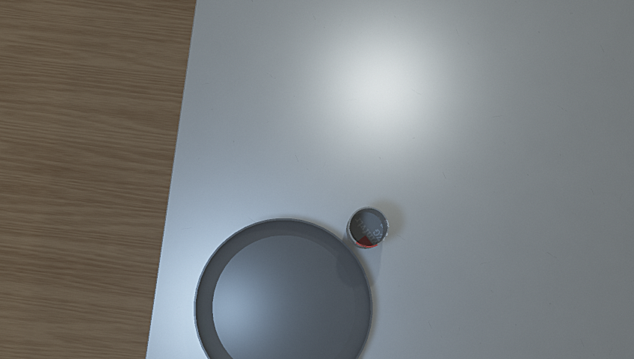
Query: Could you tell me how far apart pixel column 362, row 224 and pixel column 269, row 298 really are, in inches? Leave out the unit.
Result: 6.6
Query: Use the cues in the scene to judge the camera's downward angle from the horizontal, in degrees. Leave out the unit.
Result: 83
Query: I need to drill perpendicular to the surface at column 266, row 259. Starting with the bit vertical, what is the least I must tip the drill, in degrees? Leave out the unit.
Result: 0
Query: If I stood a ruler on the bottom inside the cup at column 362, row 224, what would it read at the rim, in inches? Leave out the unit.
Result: 2.6
